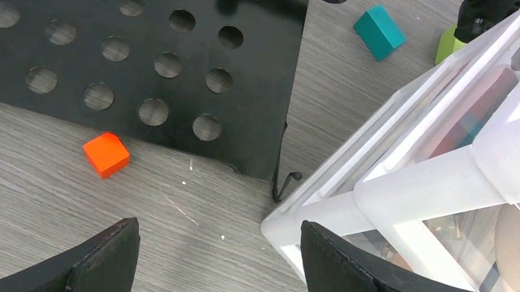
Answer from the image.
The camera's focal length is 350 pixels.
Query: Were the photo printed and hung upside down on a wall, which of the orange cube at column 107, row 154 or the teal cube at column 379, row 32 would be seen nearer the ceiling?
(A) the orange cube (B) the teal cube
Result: (A) the orange cube
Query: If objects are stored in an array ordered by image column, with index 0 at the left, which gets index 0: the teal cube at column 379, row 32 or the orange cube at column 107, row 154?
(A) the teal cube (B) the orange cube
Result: (B) the orange cube
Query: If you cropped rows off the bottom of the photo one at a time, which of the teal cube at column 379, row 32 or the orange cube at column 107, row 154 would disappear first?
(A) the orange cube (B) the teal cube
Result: (A) the orange cube
